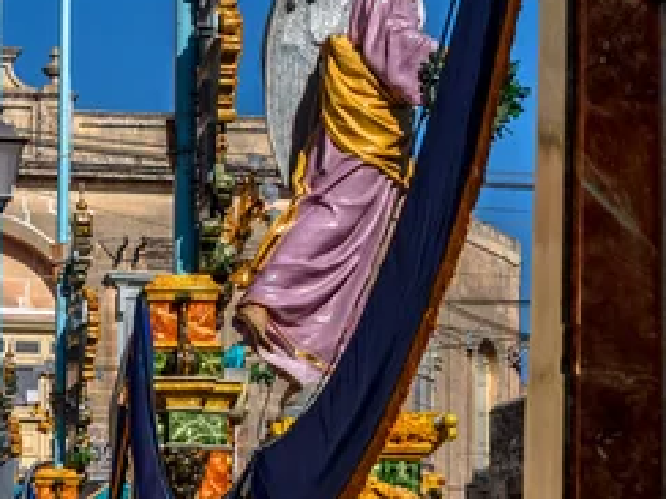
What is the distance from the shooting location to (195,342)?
52.2ft

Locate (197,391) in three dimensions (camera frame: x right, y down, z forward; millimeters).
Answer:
(-653, 687, 15983)

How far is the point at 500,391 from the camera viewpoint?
6164cm

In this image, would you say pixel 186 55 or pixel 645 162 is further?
pixel 186 55

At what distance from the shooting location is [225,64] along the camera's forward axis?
15.2 meters

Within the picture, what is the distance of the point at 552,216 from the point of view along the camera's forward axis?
807 centimetres

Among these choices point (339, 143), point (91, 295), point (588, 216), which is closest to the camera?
point (588, 216)

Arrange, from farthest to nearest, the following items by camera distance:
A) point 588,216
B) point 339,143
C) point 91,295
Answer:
point 91,295 → point 339,143 → point 588,216

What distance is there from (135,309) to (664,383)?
8.91 meters

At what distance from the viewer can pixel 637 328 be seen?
25.8ft

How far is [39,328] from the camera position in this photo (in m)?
61.4

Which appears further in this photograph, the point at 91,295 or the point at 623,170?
the point at 91,295

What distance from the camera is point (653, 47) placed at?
8059 mm

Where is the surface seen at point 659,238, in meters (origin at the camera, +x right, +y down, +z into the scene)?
(0.79, -0.03, 7.96)

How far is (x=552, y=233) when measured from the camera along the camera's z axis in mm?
8062

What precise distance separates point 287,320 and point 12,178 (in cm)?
912

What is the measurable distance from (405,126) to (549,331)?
6.25m

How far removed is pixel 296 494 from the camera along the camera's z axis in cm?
1212

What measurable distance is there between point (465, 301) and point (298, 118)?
135 ft

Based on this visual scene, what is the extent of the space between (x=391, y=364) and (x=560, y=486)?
2201 millimetres

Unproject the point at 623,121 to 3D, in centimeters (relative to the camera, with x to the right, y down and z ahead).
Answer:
(71, -31, 798)

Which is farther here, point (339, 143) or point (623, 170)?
point (339, 143)

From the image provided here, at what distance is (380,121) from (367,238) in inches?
20.1
